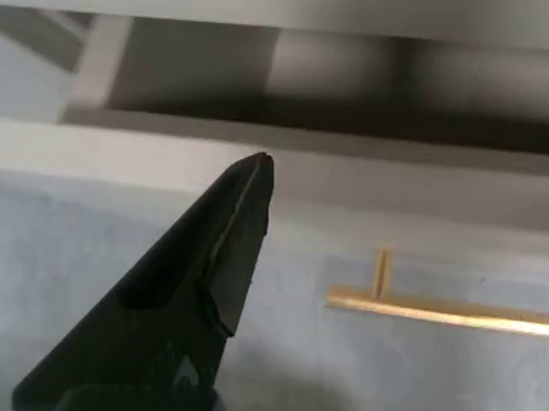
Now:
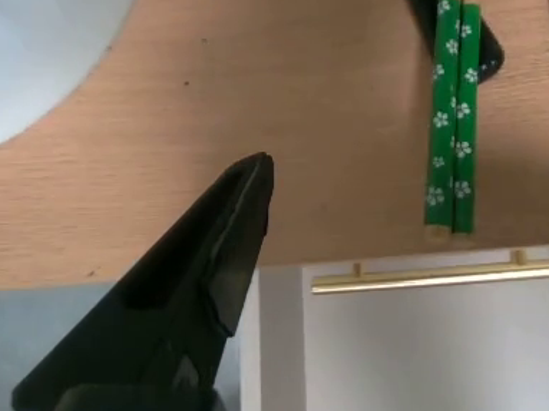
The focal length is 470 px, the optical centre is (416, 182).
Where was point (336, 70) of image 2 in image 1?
out of view
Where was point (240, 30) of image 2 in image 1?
out of view
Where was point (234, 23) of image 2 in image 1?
out of view
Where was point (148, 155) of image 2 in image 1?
out of view
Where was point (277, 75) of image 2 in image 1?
out of view
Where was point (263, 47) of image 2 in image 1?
out of view
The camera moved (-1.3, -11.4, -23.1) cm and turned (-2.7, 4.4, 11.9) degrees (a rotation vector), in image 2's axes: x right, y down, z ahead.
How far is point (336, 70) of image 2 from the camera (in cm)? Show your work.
Match in image 1: out of view, so can't triangulate
Depth by eye ~ 17.9 cm
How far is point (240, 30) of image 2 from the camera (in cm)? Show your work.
Match in image 1: out of view, so can't triangulate
Depth by eye ~ 18.7 cm
